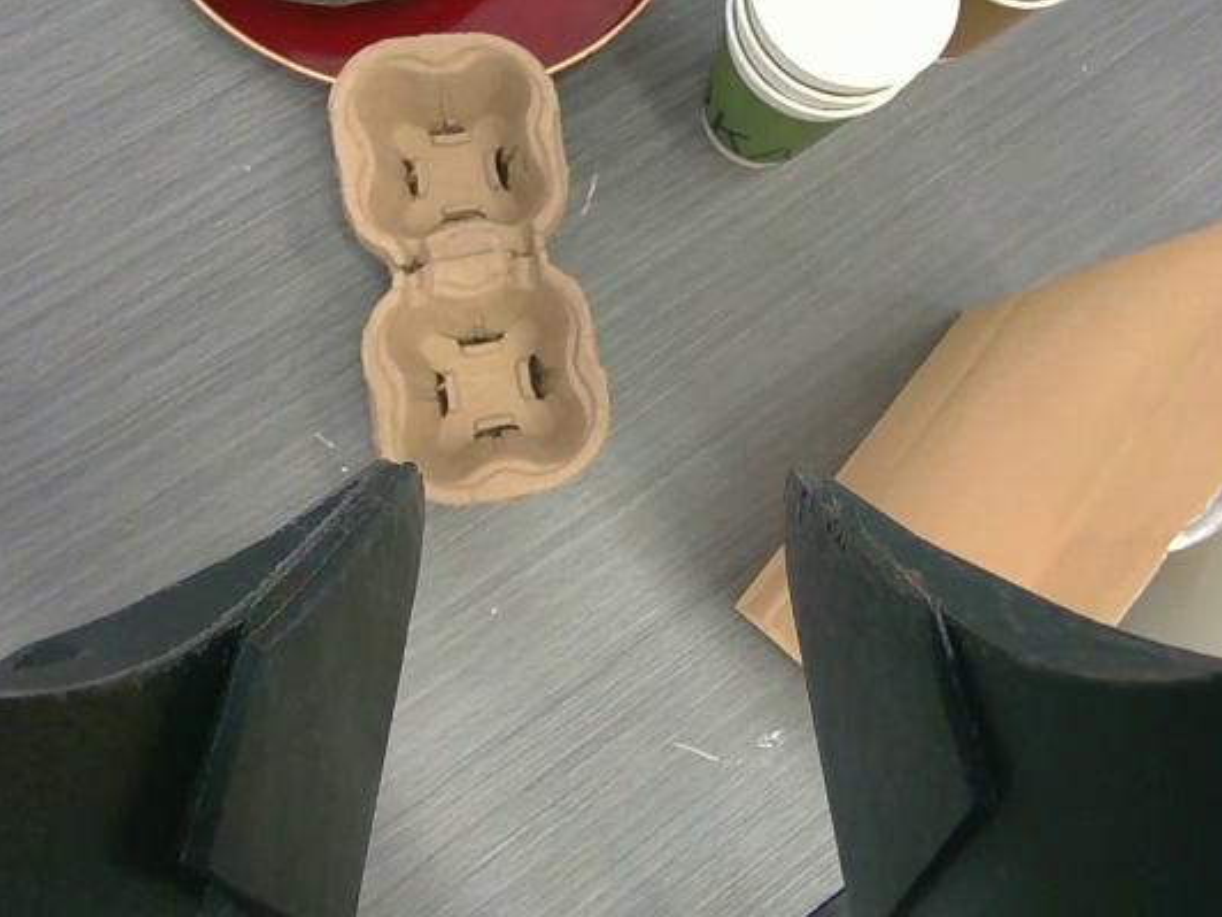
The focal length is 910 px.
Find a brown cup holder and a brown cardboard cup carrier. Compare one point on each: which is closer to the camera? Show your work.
Brown cup holder: at (488, 382), depth: about 43.8 cm
Brown cardboard cup carrier: at (1085, 412), depth: about 29.6 cm
Comparison: 29.6 < 43.8
Closer to the camera: brown cardboard cup carrier
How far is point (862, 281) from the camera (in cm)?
49.8
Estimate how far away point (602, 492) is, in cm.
46.4
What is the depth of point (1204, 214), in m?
0.53
